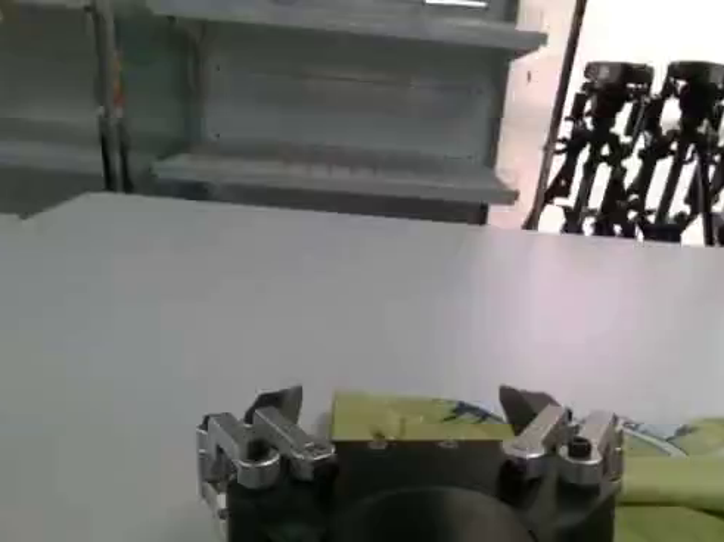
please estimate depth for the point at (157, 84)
Approximately 118.5 centimeters

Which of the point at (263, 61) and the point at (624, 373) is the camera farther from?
The point at (263, 61)

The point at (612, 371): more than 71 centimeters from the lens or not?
No

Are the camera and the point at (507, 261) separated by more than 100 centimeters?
No

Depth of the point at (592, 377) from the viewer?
Approximately 36.2 centimeters

